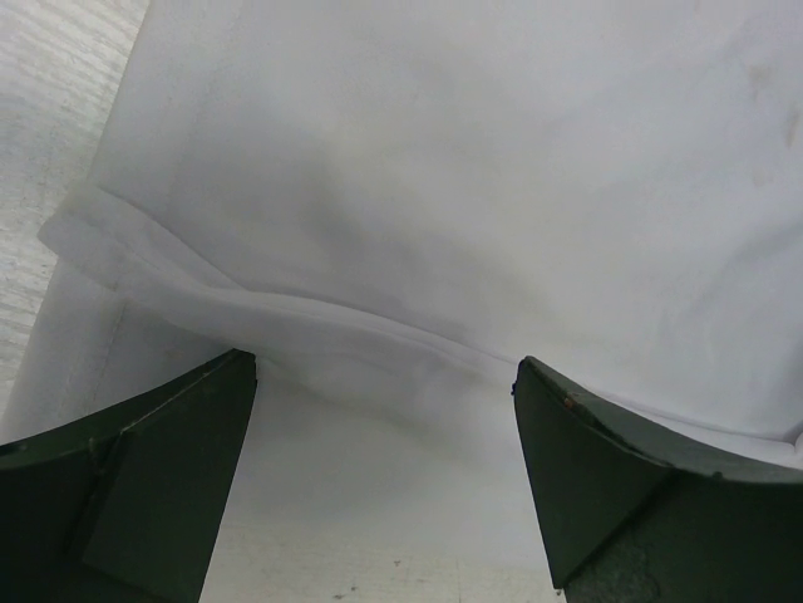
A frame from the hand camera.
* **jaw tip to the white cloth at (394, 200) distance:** 5.2 cm.
